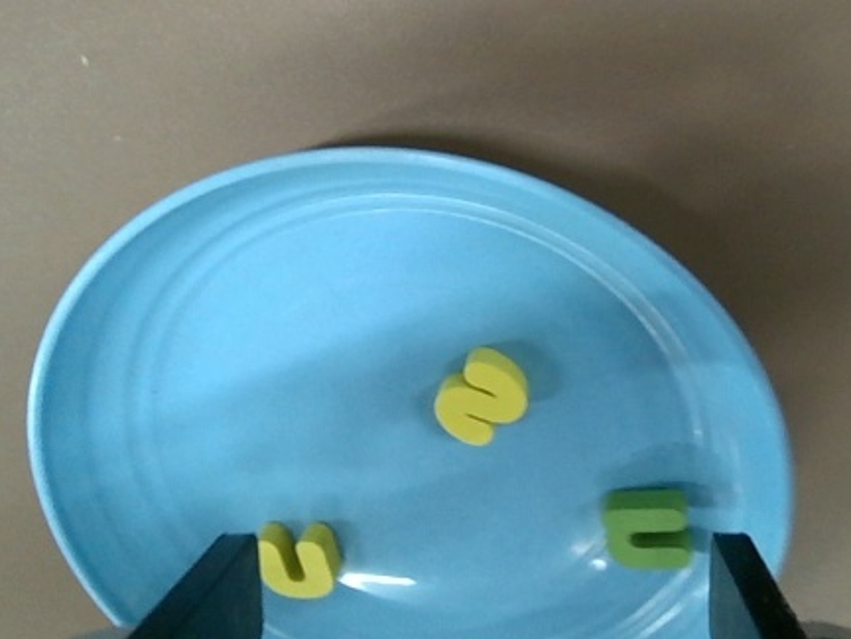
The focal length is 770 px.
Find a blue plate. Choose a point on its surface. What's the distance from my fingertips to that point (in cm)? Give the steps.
Where the fingertips would meet: at (487, 550), depth: about 16.4 cm
Blue plate: at (156, 371), depth: about 20.3 cm
Forward = object depth - fingertip depth = 20.3 - 16.4 = 3.9 cm
Right of the fingertips: about -9.1 cm
Down from the fingertips: about -3.3 cm
Straight-line distance = sqrt(forward^2 + right^2 + down^2) = sqrt(3.9^2 + (-9.1)^2 + (-3.3)^2) = 10.4 cm
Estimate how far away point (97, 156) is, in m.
0.191
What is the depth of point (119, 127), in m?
0.188
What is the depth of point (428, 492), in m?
0.219
